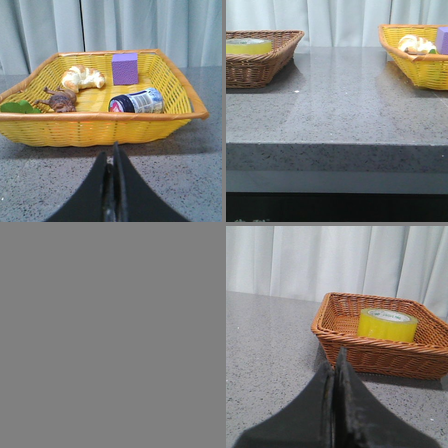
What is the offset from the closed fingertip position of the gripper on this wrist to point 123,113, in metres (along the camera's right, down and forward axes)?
(0.013, -0.026, 0.146)

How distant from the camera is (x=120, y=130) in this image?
282mm

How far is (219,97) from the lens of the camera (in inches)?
18.70

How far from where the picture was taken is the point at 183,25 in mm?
695

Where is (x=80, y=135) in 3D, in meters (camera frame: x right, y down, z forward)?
(-0.038, 0.031, 0.287)

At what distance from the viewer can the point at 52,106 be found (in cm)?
39.8

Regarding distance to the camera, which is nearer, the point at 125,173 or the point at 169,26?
the point at 125,173

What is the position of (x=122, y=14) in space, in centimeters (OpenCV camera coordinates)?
(3.6, -29.2, 68.7)

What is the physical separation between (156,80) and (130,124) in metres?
0.267

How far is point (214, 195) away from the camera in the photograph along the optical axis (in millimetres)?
230

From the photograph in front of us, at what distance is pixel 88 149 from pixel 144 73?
1.147 feet

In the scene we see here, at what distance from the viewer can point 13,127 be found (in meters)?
0.280

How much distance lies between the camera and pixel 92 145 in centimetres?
30.9

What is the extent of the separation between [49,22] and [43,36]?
0.049m

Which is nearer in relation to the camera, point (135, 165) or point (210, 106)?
point (135, 165)

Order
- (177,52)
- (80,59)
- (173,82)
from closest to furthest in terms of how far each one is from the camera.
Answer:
1. (173,82)
2. (80,59)
3. (177,52)

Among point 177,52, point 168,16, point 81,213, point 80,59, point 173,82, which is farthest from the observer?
point 177,52

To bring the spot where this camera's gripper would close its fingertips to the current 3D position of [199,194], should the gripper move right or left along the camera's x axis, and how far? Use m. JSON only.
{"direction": "right", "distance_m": 0.088}

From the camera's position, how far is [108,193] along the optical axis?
3.34 inches

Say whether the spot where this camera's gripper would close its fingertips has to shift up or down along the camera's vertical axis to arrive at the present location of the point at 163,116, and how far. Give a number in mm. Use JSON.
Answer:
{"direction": "up", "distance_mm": 23}

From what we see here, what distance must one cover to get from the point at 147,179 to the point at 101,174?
0.181m

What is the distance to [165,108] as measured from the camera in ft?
1.236

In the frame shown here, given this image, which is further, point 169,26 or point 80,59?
point 169,26

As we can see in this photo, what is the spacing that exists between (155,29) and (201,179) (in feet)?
1.872

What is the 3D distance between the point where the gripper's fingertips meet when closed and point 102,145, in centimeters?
20.6

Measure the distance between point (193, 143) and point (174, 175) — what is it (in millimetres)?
78

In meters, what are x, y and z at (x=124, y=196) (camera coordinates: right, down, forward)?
(0.004, 0.027, 0.074)
